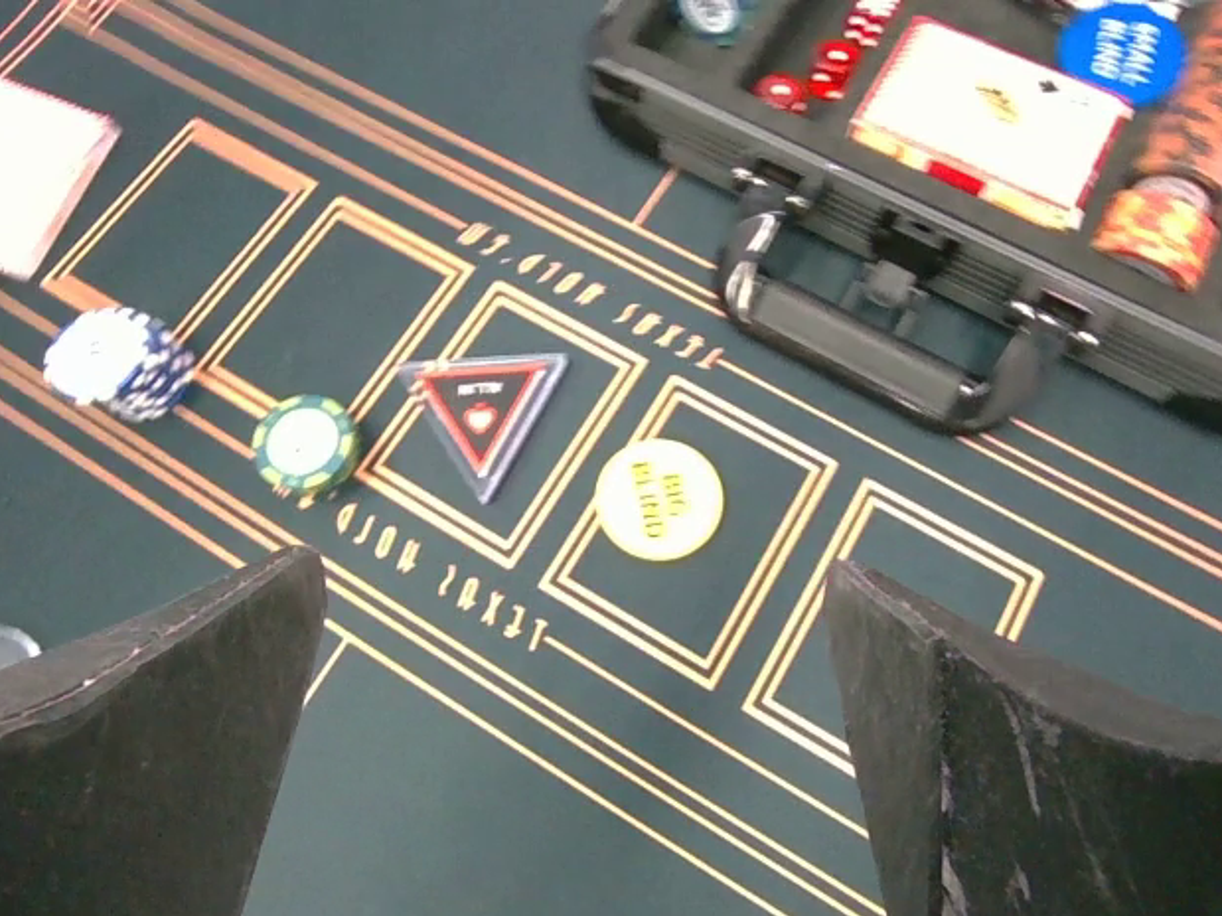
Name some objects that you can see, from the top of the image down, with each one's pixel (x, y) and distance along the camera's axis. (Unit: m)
- blue round token: [1132, 50]; 0.345 m
- red dice: [840, 58]; 0.365 m
- red dice: [782, 91]; 0.359 m
- orange poker chip: [1163, 235]; 0.312 m
- black triangular token: [484, 411]; 0.352 m
- green poker chip: [306, 447]; 0.337 m
- yellow round token: [658, 500]; 0.343 m

